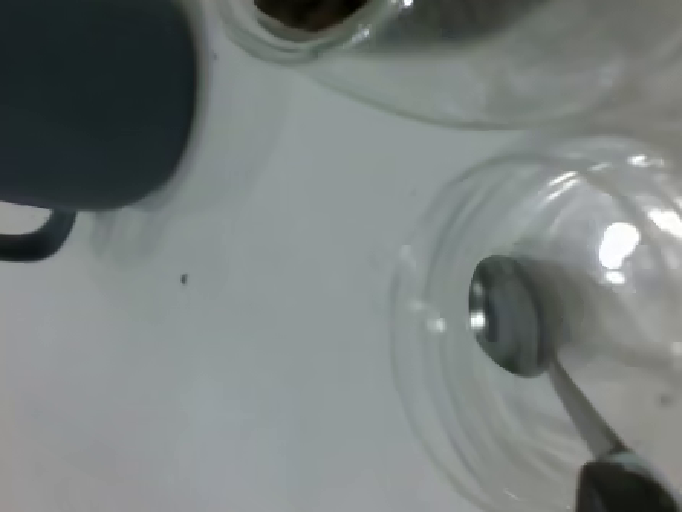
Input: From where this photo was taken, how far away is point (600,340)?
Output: 19.7 centimetres
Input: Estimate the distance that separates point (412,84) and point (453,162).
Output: 2.7 centimetres
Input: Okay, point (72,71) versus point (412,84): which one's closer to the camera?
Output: Point (412,84)
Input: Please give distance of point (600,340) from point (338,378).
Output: 9.0 centimetres
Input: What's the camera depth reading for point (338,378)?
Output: 26.7 centimetres
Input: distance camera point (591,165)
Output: 20.4 centimetres
